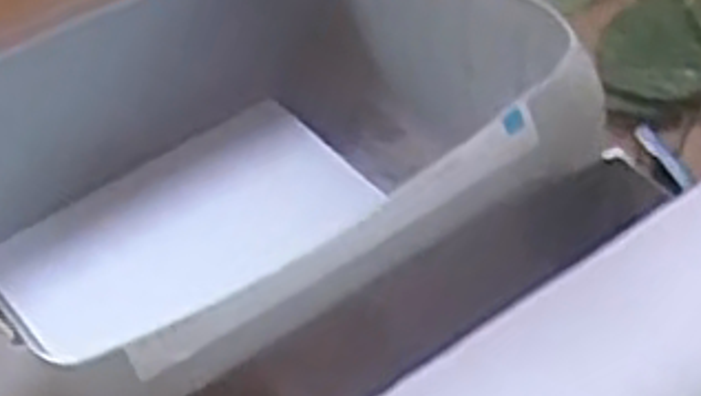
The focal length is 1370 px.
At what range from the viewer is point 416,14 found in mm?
590

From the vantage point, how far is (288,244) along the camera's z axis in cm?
59.5

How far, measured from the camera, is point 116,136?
63.3cm

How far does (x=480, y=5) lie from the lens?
0.54 m

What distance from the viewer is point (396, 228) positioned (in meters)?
0.47

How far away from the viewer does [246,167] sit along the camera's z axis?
0.62m

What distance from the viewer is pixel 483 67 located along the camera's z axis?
56.1cm

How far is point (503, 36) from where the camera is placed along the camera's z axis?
54.2cm

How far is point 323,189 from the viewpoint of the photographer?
608mm
